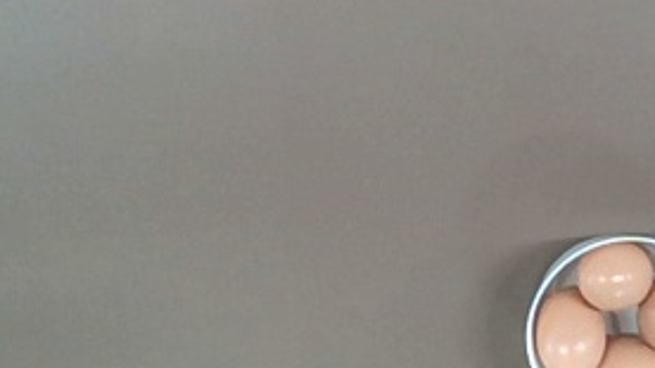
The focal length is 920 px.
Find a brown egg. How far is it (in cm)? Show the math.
Location: (570, 328)
Opposite edges: (541, 309), (596, 364)
Apparent size = √((596 - 541)² + (364 - 309)²) = 78 px
Actual size ≈ 4.3 cm
Depth = focal length × actual size / apparent size = 920 × 4.3 / 78 = 50.7 cm
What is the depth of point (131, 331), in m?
0.576
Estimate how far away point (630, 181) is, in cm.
56.3
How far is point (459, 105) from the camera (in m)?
0.558
